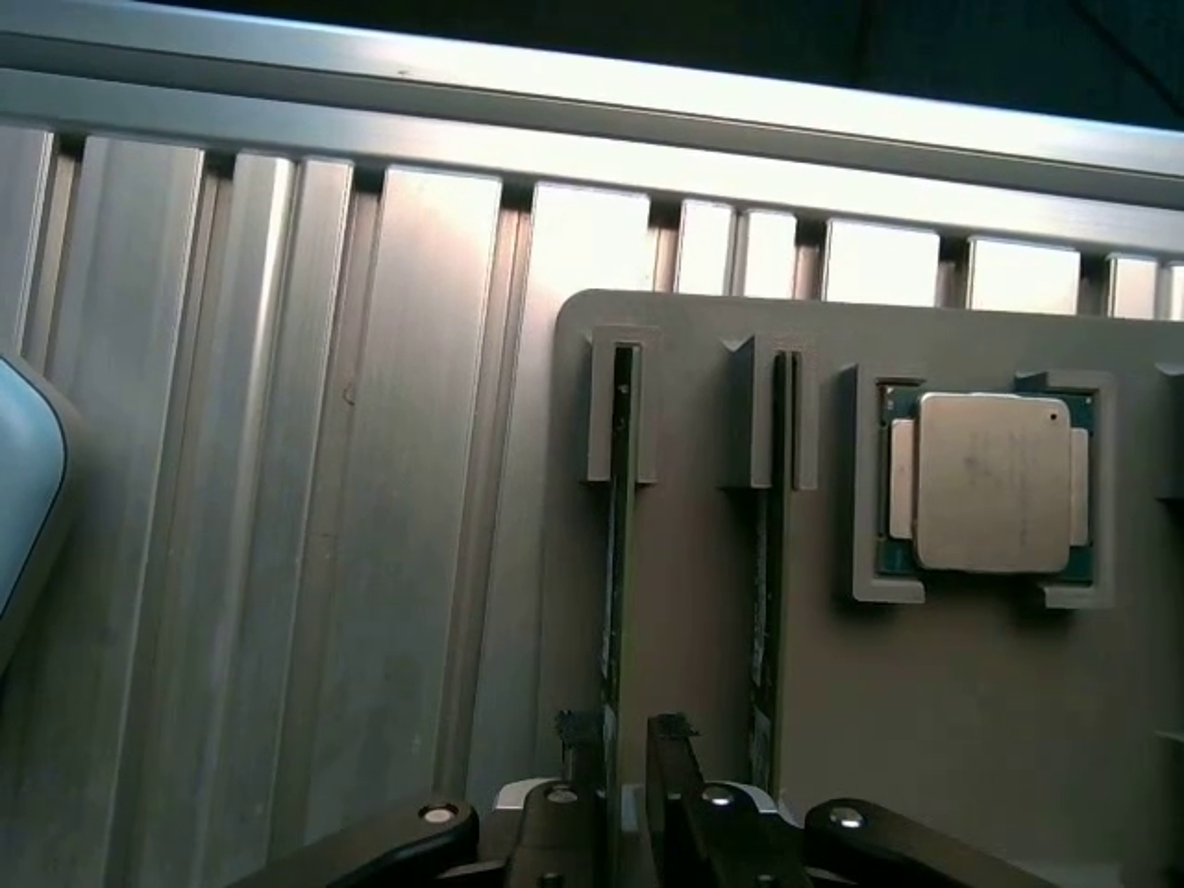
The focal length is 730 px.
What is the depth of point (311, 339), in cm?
19.3
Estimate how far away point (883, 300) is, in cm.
19.6
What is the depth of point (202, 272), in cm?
19.4
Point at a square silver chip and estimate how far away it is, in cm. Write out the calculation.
Pixel: (992, 452)
Edges: (992, 572), (995, 395)
Apparent size = √((995 − 992)² + (572 − 395)²) = 177 px
Physical size ≈ 4.2 cm
Distance = focal length × physical size / apparent size = 730 × 4.2 / 177 = 17.3 cm
